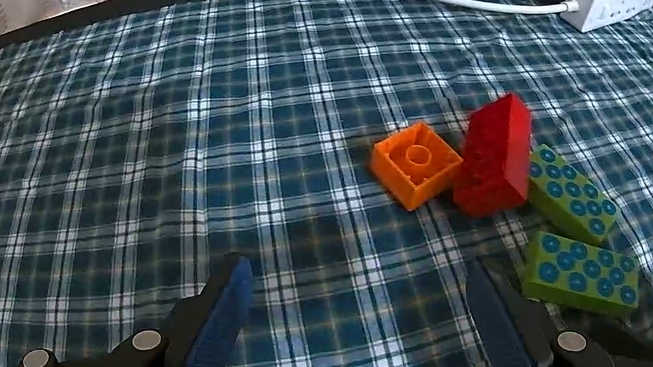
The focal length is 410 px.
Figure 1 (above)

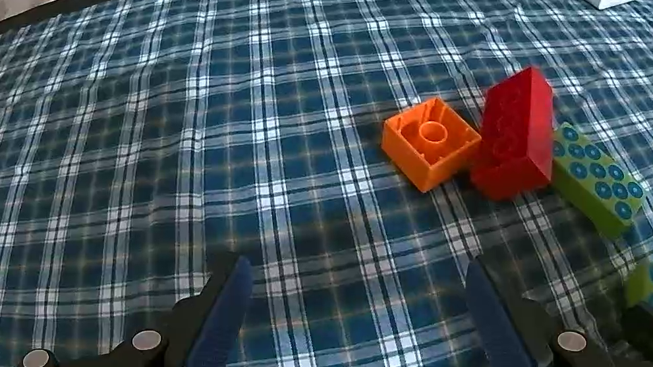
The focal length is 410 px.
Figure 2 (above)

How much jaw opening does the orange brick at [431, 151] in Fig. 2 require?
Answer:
Somewhere near 3.7 cm.
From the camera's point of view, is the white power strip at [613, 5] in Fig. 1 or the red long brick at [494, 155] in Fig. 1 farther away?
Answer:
I'd go with the white power strip.
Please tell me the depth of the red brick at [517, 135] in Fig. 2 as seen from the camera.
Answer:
16.4 cm, roughly.
